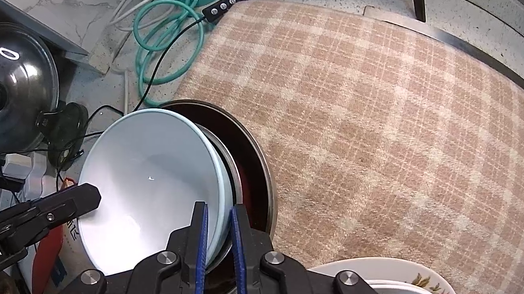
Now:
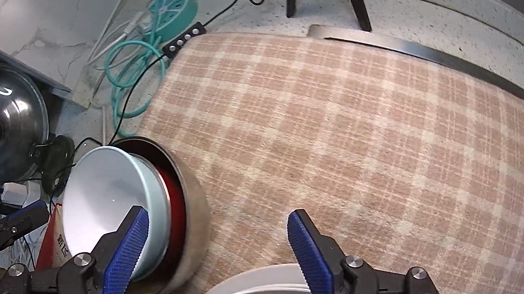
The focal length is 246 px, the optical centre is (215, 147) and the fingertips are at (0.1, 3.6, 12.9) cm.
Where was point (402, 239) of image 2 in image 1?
[459, 233]
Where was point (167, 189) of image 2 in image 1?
[236, 165]
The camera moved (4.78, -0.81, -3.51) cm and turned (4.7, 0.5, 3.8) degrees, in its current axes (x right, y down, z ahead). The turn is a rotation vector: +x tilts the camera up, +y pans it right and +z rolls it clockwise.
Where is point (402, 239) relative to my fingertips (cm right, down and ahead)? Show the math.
Match in image 1: (459, 233)
Lens distortion: too large to triangulate
Estimated depth ≈ 13.9 cm
Right of the camera ≈ 14.5 cm
Down from the camera ≈ 7.1 cm
From the fingertips = (right, down, depth) − fingertips = (14.5, 7.1, 13.9) − (0.1, 3.6, 12.9) = (14.4, 3.5, 1.0) cm
Between the fingers? no
